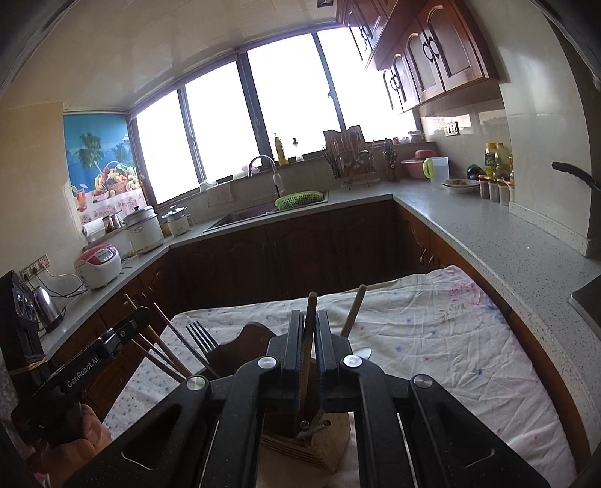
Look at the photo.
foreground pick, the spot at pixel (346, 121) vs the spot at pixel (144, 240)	the spot at pixel (144, 240)
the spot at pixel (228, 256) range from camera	1.25 m
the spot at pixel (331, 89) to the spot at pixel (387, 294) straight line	1.67 m
